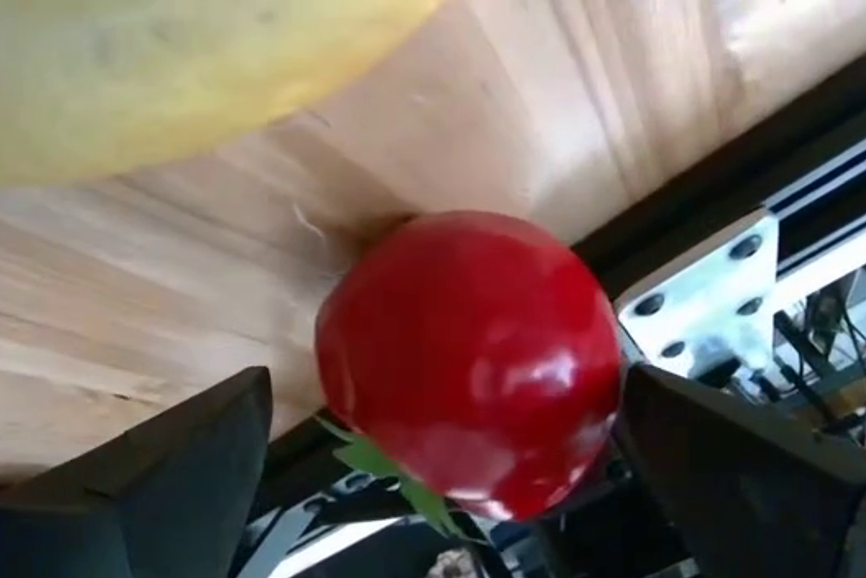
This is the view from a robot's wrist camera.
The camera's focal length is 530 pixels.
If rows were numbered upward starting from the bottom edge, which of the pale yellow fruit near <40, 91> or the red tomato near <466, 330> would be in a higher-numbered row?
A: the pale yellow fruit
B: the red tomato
A: the pale yellow fruit
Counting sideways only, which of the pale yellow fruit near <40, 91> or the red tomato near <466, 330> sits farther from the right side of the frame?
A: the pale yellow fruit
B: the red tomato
A: the pale yellow fruit
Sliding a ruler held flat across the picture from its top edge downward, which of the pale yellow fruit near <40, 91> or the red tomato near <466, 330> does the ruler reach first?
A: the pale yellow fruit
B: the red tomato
A: the pale yellow fruit
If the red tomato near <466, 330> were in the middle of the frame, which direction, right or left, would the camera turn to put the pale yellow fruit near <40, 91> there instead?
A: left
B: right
A: left
